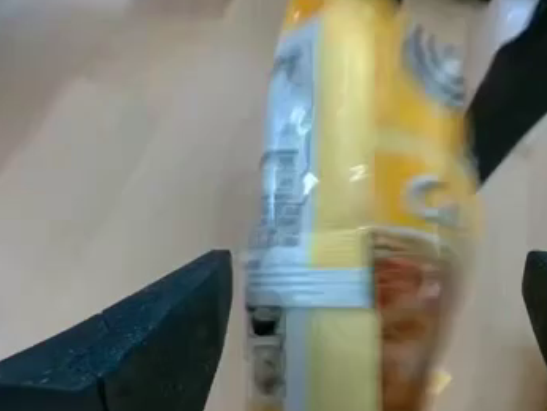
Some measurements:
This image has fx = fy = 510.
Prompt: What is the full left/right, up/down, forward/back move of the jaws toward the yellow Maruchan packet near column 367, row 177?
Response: Left by 0.2 centimeters, up by 2.0 centimeters and forward by 0.2 centimeters

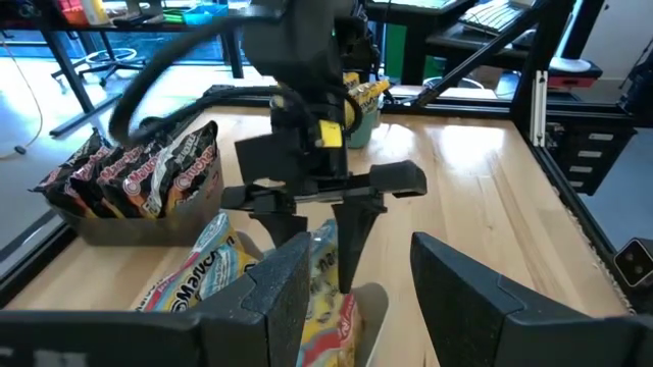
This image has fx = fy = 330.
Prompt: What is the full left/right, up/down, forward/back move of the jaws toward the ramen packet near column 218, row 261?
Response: Left by 11.5 centimeters, down by 11.7 centimeters and forward by 17.1 centimeters

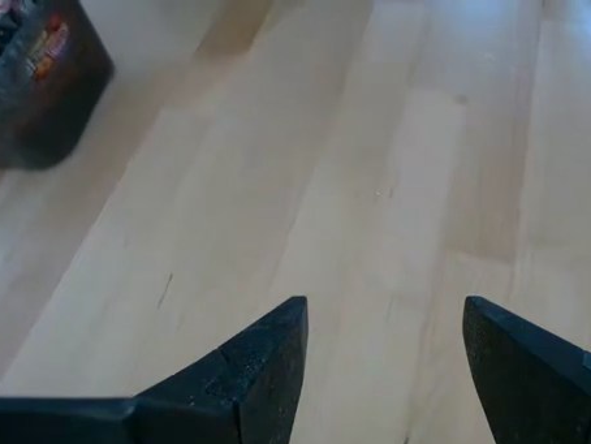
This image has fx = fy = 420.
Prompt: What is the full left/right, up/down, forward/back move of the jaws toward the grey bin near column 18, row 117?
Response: Left by 23.5 centimeters, up by 3.6 centimeters and forward by 20.0 centimeters

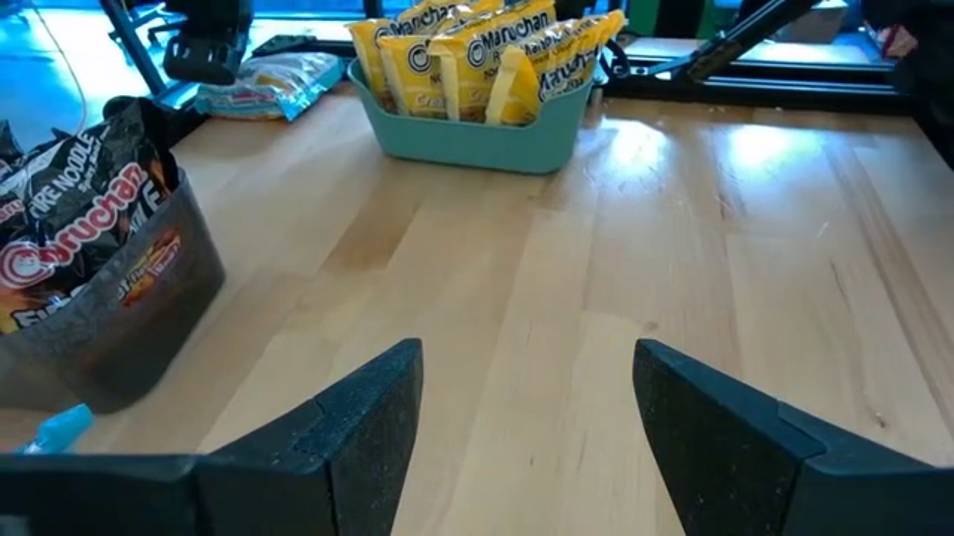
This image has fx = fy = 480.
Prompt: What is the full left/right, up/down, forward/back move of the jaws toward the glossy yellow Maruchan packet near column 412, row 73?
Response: Left by 6.7 centimeters, up by 7.4 centimeters and forward by 32.3 centimeters

